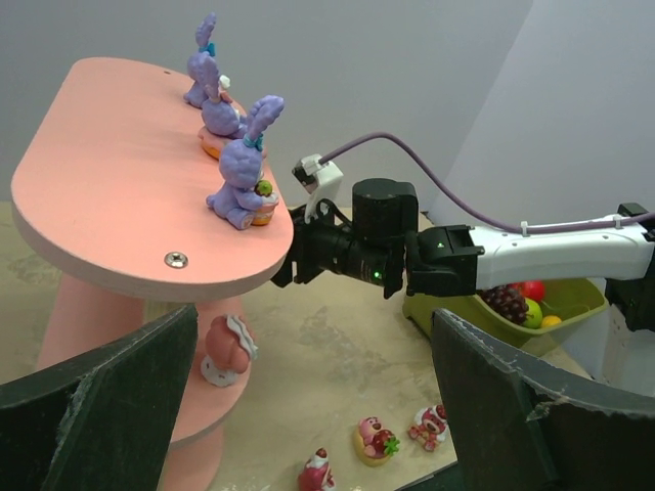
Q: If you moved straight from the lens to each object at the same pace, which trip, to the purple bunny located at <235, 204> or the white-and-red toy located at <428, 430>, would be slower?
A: the white-and-red toy
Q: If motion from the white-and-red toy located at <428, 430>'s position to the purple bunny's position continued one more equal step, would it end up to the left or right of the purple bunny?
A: left
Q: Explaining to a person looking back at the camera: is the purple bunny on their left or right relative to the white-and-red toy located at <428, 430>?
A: right
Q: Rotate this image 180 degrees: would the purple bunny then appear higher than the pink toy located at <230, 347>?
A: no
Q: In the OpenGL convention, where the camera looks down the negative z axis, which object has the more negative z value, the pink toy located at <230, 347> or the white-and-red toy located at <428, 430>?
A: the white-and-red toy
